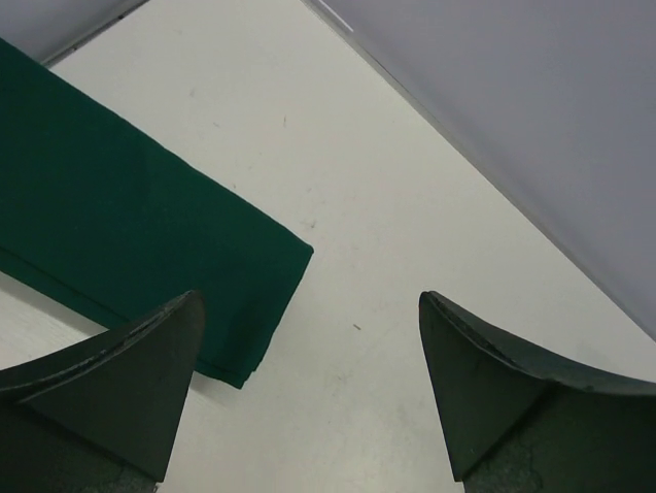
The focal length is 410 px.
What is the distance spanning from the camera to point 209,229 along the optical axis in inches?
14.50

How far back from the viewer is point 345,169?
0.508 metres

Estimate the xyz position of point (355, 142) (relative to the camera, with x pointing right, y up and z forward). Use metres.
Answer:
(0.036, 0.136, 0.533)

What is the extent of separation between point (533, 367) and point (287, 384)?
0.336 metres

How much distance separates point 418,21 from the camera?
1.844ft

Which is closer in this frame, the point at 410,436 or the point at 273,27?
the point at 410,436

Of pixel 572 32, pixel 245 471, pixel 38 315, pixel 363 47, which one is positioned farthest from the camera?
pixel 363 47

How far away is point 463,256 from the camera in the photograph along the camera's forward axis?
571mm

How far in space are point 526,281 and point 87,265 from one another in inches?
23.21

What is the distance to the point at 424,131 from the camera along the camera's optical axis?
24.25 inches

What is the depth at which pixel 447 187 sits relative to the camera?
0.600 m

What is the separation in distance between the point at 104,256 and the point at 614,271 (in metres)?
0.820

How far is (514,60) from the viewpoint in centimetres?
54.6

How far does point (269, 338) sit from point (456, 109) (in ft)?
1.567

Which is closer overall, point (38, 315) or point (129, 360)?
point (129, 360)

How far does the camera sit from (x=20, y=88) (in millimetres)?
328

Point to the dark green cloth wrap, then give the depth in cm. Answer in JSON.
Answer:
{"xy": [124, 236], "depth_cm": 33.5}

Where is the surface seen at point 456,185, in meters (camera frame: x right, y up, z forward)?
(0.195, 0.093, 0.614)
